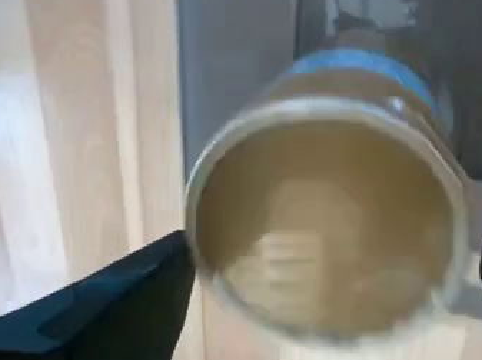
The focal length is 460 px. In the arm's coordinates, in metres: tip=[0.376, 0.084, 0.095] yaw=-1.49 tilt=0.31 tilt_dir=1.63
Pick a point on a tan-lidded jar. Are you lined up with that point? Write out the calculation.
Tan-lidded jar: at (326, 193)
Where the gripper would land: (340, 256)
Error right in the picture ≈ -0.002 m
Error up in the picture ≈ 0.018 m
Picture right, in the arm's axes = (cos(yaw), sin(yaw)) = (cos(-1.49), sin(-1.49)) = (0.081, -0.997)
Picture up, in the arm's axes = (-sin(yaw), cos(yaw)) = (0.997, 0.081)
Move = error right · picture right + error up · picture up = -0.002 · (0.081, -0.997) + 0.018 · (0.997, 0.081) = (0.018, 0.003) m
New position = tip + move = (0.376, 0.084) + (0.018, 0.003) = (0.394, 0.087) m
Length of the move = √(0.018² + 0.003²) = 0.018 m
Lined up (within 0.02 m)? 0.018 < 0.02, so yes
